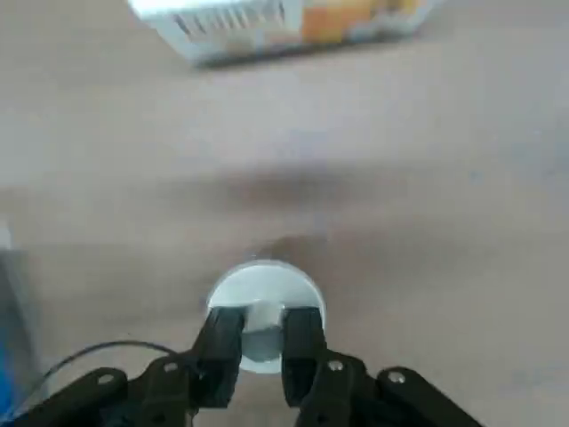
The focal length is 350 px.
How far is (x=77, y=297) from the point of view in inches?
10.64

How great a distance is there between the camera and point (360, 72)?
0.788 feet

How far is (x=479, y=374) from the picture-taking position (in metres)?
0.28

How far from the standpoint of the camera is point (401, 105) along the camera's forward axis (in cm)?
24.4

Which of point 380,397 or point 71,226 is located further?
point 71,226

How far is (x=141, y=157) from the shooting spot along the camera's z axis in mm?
250

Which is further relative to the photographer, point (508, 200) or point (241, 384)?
point (241, 384)

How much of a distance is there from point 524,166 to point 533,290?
9.9cm

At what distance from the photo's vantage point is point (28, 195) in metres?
0.26

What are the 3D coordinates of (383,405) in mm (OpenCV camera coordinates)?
(26, 51, 93)

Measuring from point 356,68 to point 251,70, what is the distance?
0.243 feet

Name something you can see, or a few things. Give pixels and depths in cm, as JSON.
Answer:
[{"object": "metal lid", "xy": [264, 298], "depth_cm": 15.5}]

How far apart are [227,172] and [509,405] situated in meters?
0.30

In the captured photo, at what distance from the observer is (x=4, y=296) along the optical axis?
0.27m

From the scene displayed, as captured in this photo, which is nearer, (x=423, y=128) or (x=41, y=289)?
(x=423, y=128)

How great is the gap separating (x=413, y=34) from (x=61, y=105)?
25.3 centimetres

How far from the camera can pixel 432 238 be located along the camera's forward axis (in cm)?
26.3

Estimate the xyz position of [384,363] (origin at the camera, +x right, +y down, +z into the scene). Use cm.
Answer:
(8.0, 12.1, 28.2)
